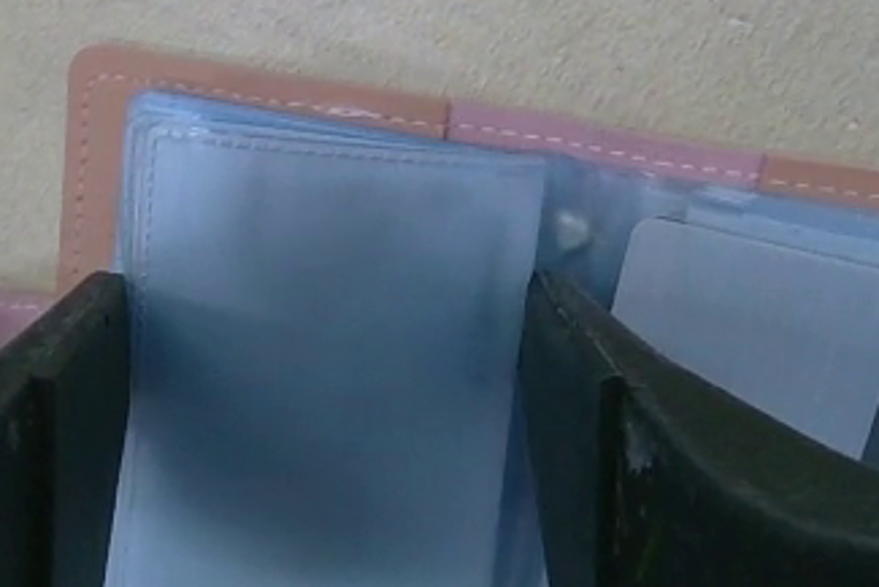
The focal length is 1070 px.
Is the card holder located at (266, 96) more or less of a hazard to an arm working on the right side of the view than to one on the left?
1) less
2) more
1
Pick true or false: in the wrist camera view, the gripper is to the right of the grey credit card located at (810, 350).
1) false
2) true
1
